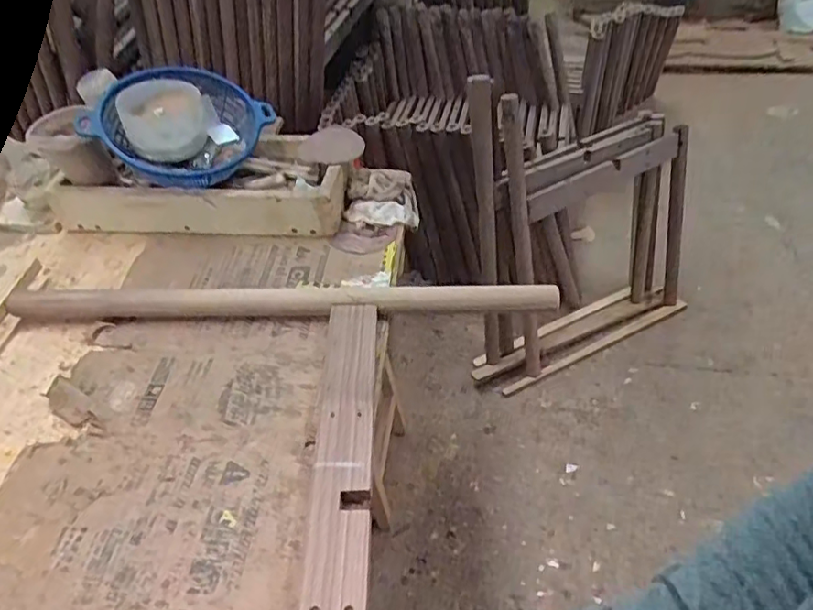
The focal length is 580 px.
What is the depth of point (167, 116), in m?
0.929
